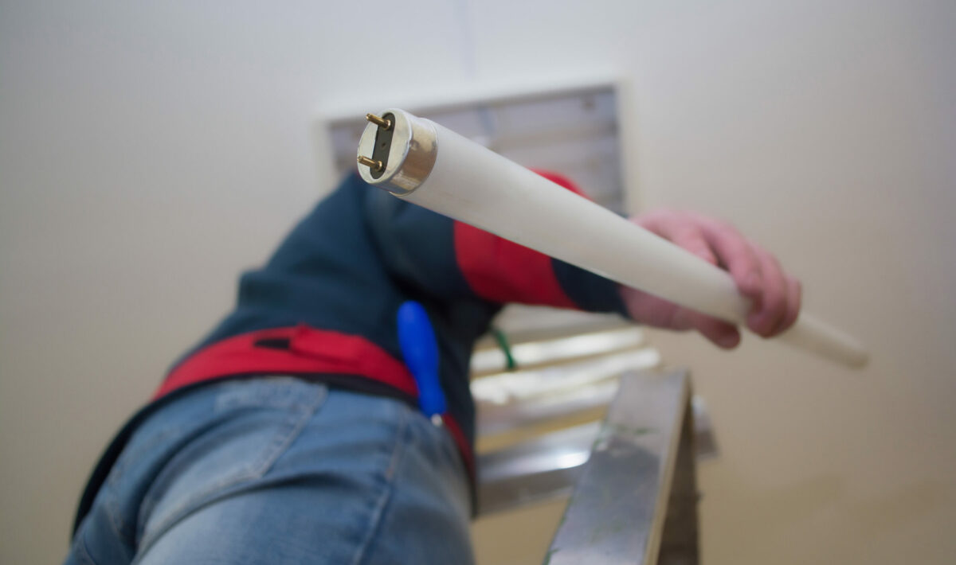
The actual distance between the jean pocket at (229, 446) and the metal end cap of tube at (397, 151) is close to 31.6 centimeters.
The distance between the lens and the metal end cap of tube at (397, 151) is 22.6 centimeters.
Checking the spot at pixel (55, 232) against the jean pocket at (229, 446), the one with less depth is the jean pocket at (229, 446).
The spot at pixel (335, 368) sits 52.2 centimeters from the camera.
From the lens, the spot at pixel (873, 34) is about 63.2 centimeters away.
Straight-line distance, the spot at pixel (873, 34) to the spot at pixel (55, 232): 87.7 centimeters.
